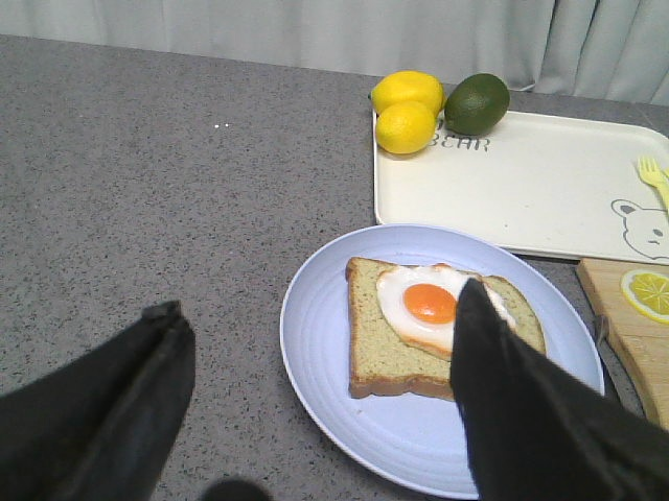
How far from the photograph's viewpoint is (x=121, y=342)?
0.09 meters

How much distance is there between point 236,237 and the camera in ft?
1.50

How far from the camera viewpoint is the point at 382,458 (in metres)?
0.31

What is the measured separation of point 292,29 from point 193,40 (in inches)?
5.37

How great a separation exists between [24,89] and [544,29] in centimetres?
65.5

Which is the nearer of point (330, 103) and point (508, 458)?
point (508, 458)

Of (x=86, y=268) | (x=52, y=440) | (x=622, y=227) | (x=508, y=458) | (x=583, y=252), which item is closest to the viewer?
(x=52, y=440)

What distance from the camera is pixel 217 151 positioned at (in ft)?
1.82

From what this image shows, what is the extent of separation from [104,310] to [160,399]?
32.8 cm

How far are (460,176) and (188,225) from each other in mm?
293

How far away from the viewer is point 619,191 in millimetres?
570

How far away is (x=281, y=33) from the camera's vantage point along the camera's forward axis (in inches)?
27.73

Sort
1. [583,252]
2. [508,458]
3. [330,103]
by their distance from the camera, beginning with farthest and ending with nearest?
[330,103], [583,252], [508,458]

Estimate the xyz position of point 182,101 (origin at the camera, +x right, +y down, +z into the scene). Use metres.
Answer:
(-0.186, -0.153, 0.626)

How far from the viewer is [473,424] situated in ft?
0.34

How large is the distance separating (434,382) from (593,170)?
0.39 meters

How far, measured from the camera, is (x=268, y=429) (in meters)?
0.33

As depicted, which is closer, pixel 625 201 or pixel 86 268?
pixel 86 268

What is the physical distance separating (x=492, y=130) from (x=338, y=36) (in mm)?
248

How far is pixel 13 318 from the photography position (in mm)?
372

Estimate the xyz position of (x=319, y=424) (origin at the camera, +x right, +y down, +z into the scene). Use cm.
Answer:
(-0.9, 11.6, 30.2)

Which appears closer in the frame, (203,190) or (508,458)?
(508,458)

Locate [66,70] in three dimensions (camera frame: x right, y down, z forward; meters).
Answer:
(-0.340, -0.199, 0.654)
